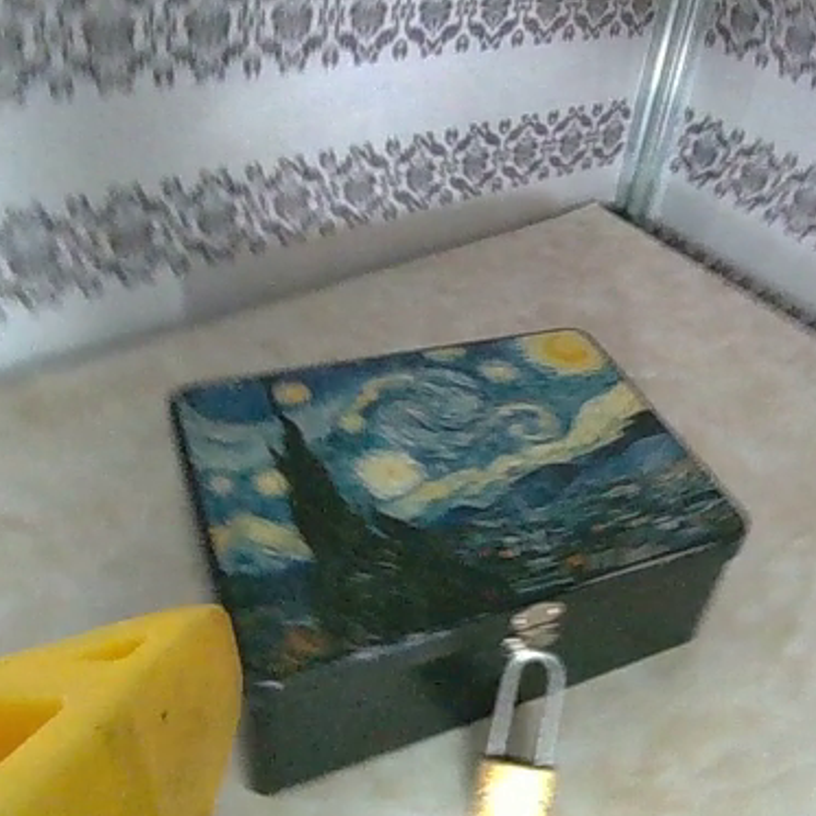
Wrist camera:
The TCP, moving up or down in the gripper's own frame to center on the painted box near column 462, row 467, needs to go 0.17 m down.
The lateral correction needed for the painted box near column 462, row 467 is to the left.
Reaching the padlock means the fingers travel 0.01 m left, 0.25 m down and 0.17 m forward.
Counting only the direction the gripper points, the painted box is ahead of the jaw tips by 0.28 m.
